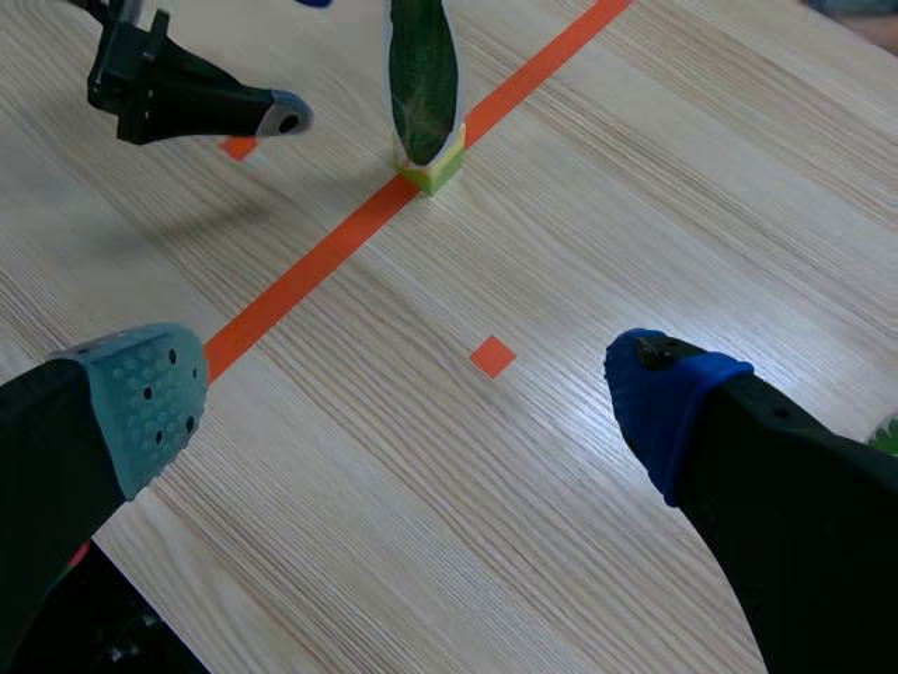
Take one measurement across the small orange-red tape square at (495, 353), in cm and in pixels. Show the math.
Actual size ~ 2.0 cm
Edge pixels: (481, 368), (505, 344)
Size in pixels = sqrt((505 - 481)**2 + (368 - 344)**2) = 34 px
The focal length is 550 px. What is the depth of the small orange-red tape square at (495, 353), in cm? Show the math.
Distance = focal length * actual size / size in pixels = 550 * 2.0 / 34 = 32.4 cm
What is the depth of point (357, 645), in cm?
26.2
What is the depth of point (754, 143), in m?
0.381
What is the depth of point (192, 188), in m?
0.343
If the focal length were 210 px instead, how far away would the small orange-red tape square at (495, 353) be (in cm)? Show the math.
Distance = focal length * actual size / size in pixels = 210 * 2.0 / 34 = 12.4 cm
